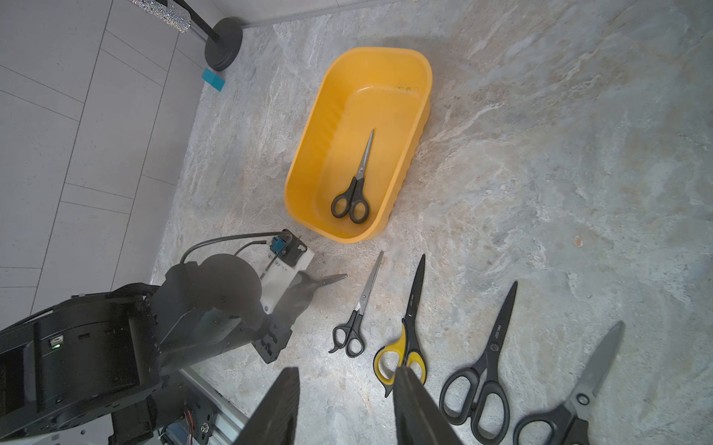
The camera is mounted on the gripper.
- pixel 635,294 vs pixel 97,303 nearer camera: Pixel 97,303.
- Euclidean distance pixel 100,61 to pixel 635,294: 98.2 cm.
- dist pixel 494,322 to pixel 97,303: 40.0 cm.
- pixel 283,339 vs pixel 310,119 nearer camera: Pixel 283,339.
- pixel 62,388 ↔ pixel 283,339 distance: 19.2 cm.
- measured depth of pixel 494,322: 30.1 cm.
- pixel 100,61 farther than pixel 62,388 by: 38.0 cm.
